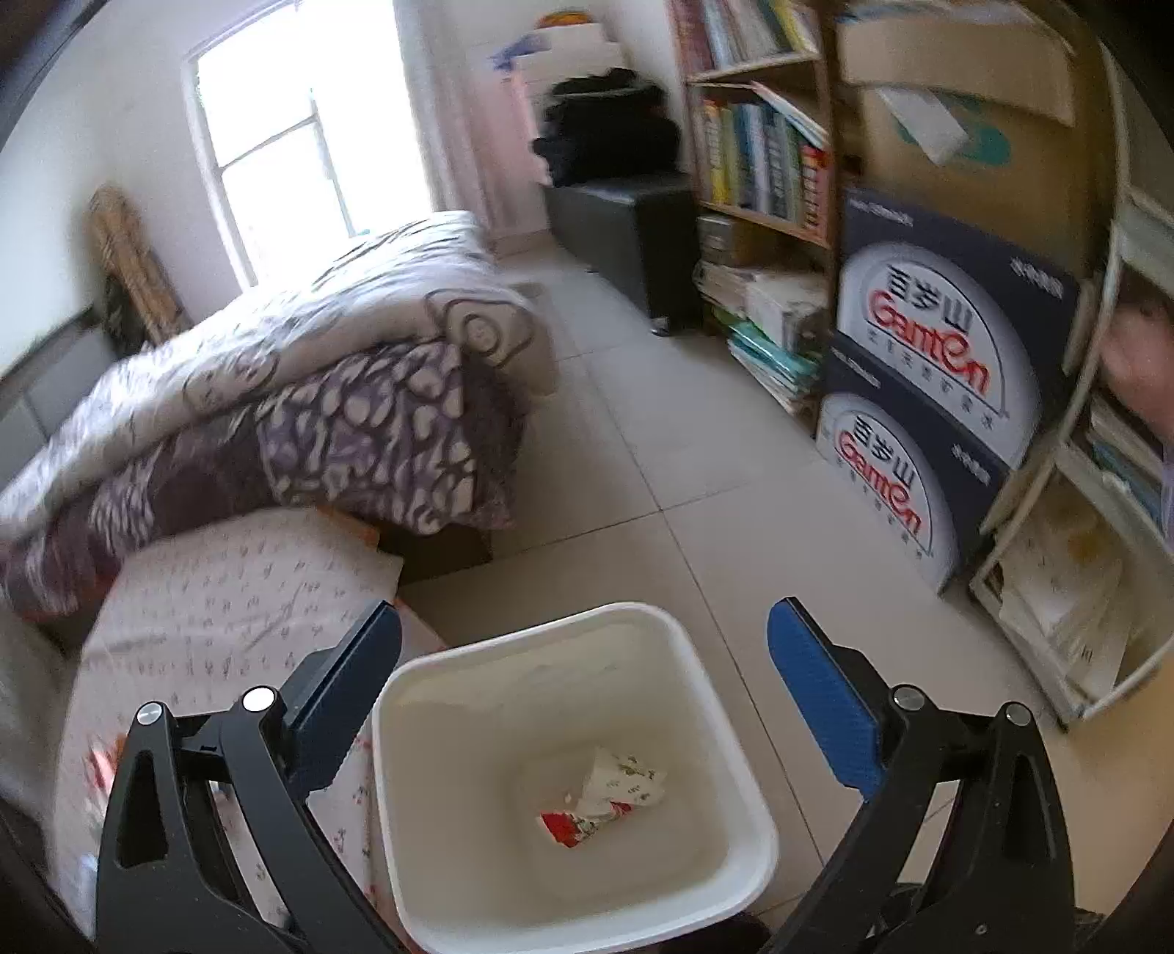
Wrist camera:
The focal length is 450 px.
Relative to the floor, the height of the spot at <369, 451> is 28.3 cm.
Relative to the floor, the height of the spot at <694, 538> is 0.0 cm.
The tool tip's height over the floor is 41.5 cm.
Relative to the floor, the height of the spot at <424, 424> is 28.9 cm.
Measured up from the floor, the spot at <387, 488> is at 24.2 cm.
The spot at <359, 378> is 34.4 cm above the floor.
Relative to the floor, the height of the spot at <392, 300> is 39.8 cm.
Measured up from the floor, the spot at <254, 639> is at 26.6 cm.
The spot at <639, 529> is 0.0 cm above the floor.
